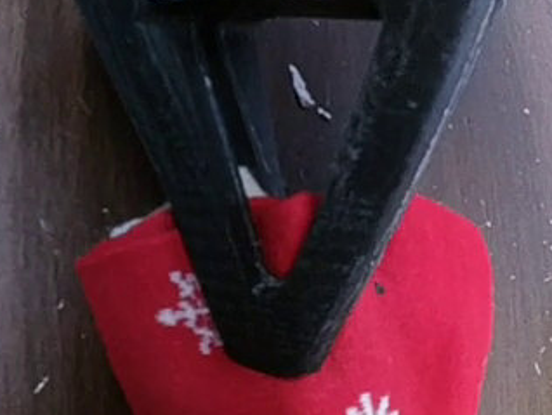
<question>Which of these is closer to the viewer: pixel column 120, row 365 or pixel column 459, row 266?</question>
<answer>pixel column 120, row 365</answer>
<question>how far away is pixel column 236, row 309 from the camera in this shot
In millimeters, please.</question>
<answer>91 millimetres</answer>
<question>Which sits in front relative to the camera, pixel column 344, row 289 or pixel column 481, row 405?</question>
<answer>pixel column 344, row 289</answer>
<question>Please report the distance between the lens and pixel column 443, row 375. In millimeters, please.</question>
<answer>112 millimetres</answer>
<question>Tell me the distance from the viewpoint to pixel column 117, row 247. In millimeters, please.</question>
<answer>99 millimetres</answer>
